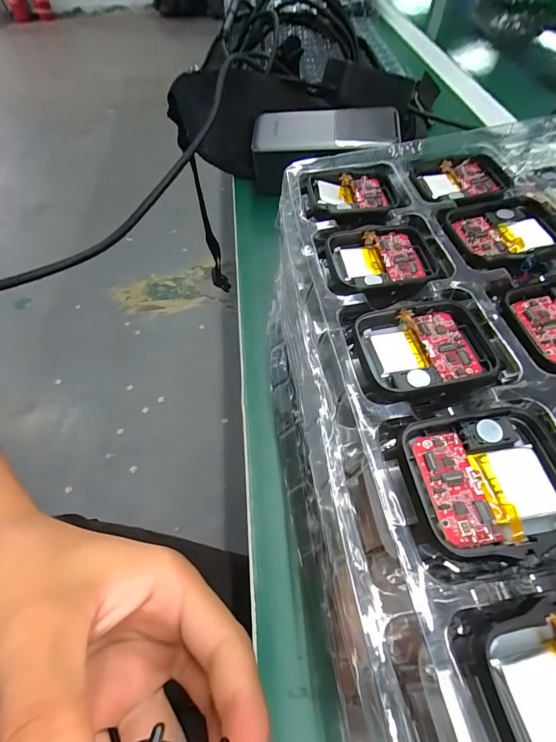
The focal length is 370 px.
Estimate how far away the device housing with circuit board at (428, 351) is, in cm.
12.9
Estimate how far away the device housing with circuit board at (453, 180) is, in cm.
18.8
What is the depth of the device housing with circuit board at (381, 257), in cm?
15.7
